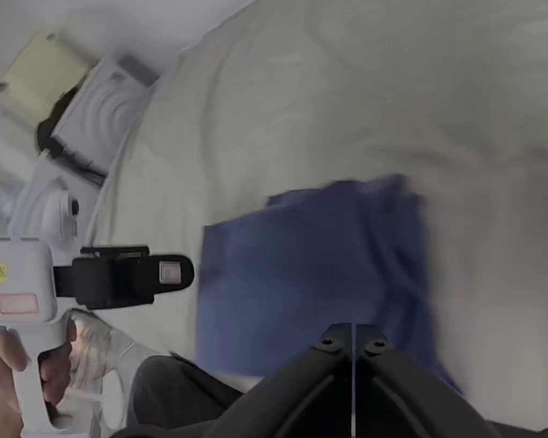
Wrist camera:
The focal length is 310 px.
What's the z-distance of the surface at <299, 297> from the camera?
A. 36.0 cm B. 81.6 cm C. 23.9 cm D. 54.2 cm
C. 23.9 cm
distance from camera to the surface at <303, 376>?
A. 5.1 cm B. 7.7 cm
B. 7.7 cm
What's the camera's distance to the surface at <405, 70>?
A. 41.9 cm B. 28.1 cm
B. 28.1 cm
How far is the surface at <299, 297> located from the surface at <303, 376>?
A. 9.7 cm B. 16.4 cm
B. 16.4 cm
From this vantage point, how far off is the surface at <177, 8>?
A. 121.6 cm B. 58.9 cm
A. 121.6 cm
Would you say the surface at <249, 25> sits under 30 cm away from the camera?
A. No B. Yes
A. No
